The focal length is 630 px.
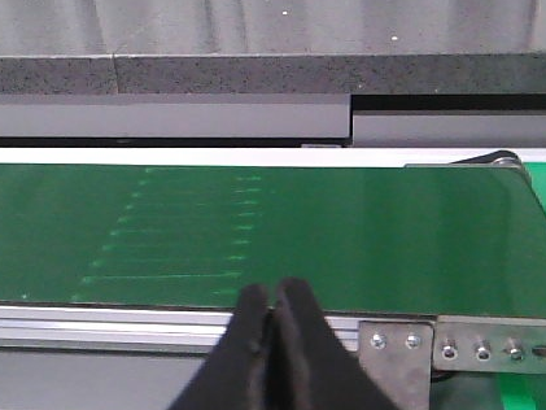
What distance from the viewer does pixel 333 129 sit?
624 millimetres

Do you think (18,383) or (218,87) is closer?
(18,383)

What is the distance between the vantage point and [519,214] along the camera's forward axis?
14.56 inches

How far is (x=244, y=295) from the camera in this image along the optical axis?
0.360ft

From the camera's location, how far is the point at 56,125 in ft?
2.11

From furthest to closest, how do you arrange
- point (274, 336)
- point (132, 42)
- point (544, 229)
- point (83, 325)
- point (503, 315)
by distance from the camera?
1. point (132, 42)
2. point (544, 229)
3. point (83, 325)
4. point (503, 315)
5. point (274, 336)

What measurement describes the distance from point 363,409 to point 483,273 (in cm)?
26.3

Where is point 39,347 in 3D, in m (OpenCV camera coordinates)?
(-0.121, 0.073, 0.338)

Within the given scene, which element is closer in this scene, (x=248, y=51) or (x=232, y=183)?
(x=232, y=183)

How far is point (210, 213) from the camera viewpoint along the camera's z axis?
388 mm

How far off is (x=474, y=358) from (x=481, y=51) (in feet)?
1.17

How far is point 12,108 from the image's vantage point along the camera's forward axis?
636 millimetres

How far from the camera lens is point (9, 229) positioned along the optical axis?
385 mm

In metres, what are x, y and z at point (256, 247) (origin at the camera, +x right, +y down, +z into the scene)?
(-0.009, 0.023, 0.353)

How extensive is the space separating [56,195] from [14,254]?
6.8 cm

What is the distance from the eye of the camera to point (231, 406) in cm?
7.8

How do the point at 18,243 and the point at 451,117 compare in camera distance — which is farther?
the point at 451,117

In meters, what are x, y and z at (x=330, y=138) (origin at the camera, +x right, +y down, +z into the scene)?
(0.057, -0.067, 0.630)

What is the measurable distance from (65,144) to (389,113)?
33.1cm

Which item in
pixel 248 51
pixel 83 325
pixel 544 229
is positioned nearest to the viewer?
pixel 83 325

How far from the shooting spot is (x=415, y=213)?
375 mm

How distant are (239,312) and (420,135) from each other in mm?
551

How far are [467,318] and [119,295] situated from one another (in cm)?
16.7
